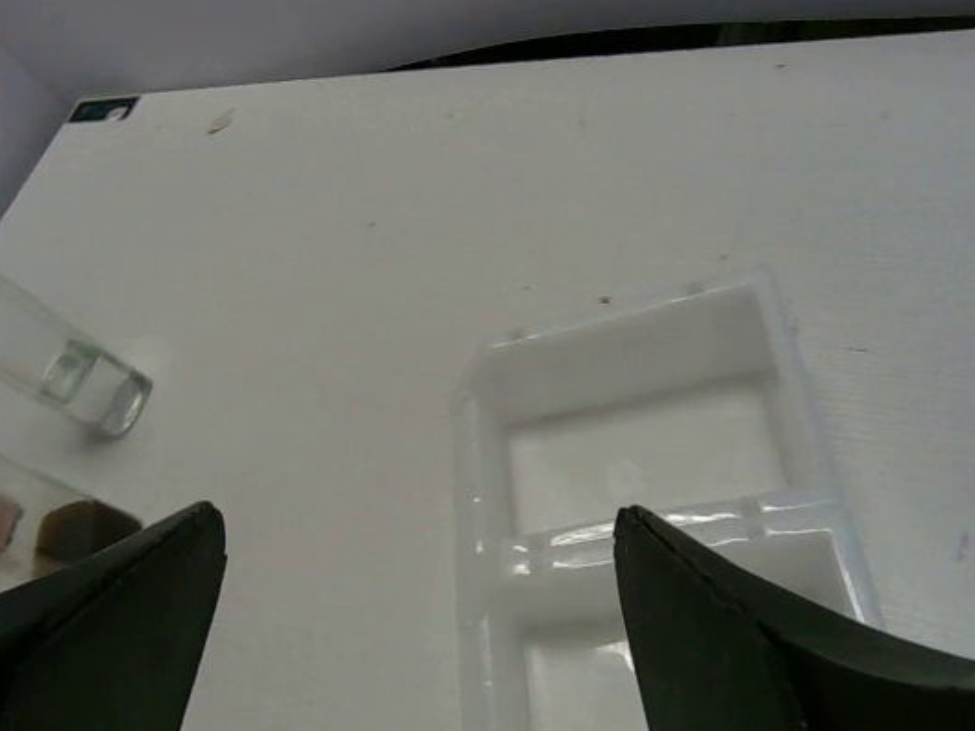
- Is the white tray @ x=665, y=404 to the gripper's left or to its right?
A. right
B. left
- A
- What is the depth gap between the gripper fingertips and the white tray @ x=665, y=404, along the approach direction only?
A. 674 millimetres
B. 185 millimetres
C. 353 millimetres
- B
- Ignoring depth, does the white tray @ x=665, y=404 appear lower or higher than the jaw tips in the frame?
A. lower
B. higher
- B
